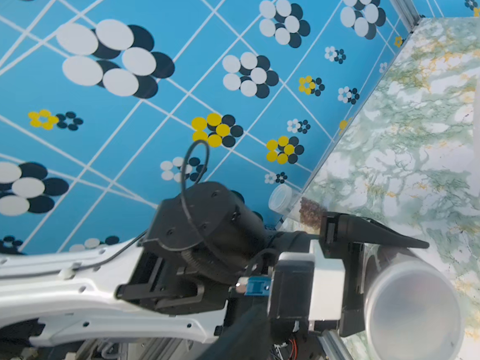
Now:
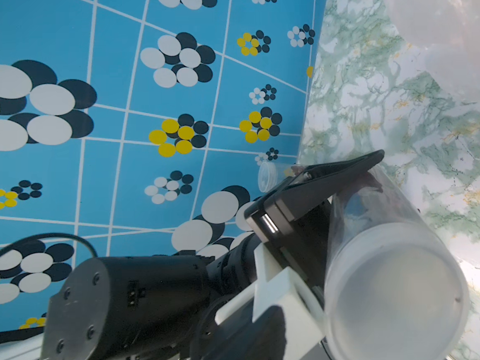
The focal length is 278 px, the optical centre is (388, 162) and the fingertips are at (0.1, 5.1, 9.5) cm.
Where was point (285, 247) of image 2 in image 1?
[330, 251]
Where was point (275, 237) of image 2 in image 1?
[329, 241]
